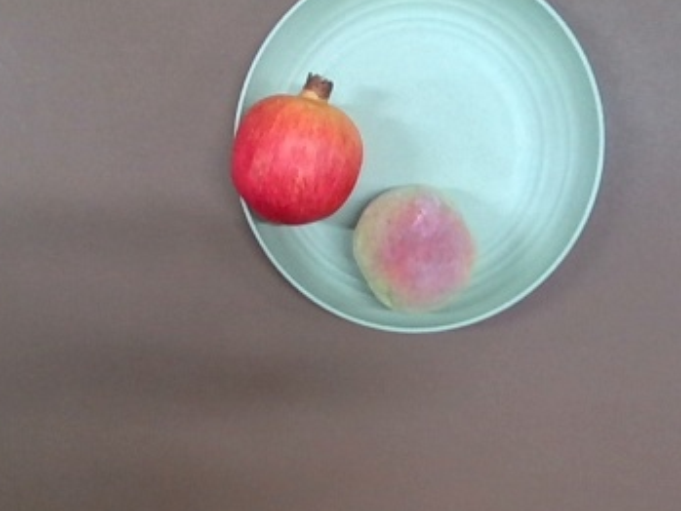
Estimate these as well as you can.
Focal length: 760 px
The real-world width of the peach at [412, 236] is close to 68 millimeters.
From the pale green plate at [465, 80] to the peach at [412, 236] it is 108 millimeters.
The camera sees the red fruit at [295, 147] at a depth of 438 millimeters.
